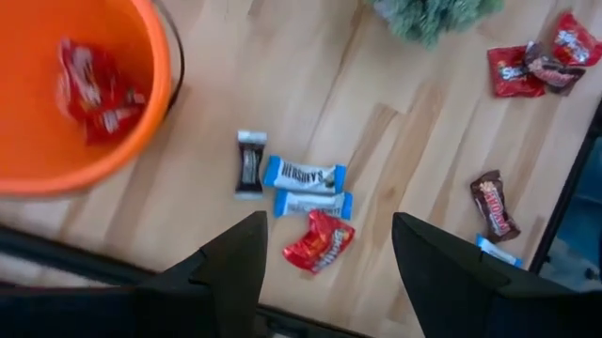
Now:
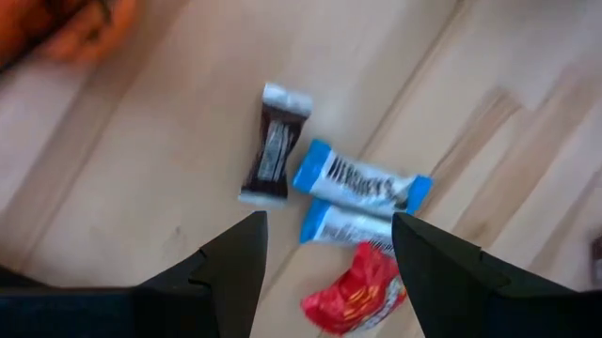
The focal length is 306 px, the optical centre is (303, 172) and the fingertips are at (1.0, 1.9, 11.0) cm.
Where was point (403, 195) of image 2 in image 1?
[330, 178]
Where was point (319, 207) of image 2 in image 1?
[282, 194]
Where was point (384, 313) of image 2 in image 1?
[334, 251]
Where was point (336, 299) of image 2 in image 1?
[303, 247]
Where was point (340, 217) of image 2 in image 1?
[295, 197]
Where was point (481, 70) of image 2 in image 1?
[365, 97]
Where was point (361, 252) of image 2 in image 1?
[312, 216]
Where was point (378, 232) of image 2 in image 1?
[319, 202]
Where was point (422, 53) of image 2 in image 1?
[327, 93]
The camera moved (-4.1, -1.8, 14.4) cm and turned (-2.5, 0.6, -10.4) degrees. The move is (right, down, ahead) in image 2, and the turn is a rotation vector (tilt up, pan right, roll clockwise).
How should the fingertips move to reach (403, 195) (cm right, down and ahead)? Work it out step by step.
Match in image 1: (330, 178)
Lens distortion: small
Corrected for the turn = (330, 178) rotated by (2.5, -0.6, 10.4) degrees = (326, 169)
Disparity in x = 326 - 403 = -77 px
Pixels from centre = 326 - 303 = 23 px
Depth = (focal length * move right - pixels from centre * move ahead) / disparity = (306 * (-4.1) - 23 * 14.4) / (-77) = (-1254.6 - 331.2) / (-77) = -1585.8 / (-77) = 20.6 cm
Right of the camera = (x - centre x) * depth / focal length = (403 - 303) * 20.6 / 306 = 6.7 cm
Down from the camera = (y - centre y) * depth / focal length = (195 - 172) * 20.6 / 306 = 1.5 cm
Offset = (right, down, depth) - fingertips = (6.7, 1.5, 20.6) - (1.0, 1.9, 11.0) = (5.7, -0.4, 9.6) cm
Between the fingers? no
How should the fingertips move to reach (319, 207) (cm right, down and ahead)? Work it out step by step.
Match in image 1: (282, 194)
Lens distortion: small
Corrected for the turn = (282, 194) rotated by (2.5, -0.6, 10.4) degrees = (276, 176)
Disparity in x = 276 - 319 = -43 px
Pixels from centre = 276 - 303 = -27 px
Depth = (focal length * move right - pixels from centre * move ahead) / disparity = (306 * (-4.1) - (-27) * 14.4) / (-43) = (-1254.6 - (-388.8)) / (-43) = -865.8 / (-43) = 20.1 cm
Right of the camera = (x - centre x) * depth / focal length = (319 - 303) * 20.1 / 306 = 1.1 cm
Down from the camera = (y - centre y) * depth / focal length = (207 - 172) * 20.1 / 306 = 2.3 cm
Offset = (right, down, depth) - fingertips = (1.1, 2.3, 20.1) - (1.0, 1.9, 11.0) = (0.1, 0.4, 9.1) cm
Between the fingers? no
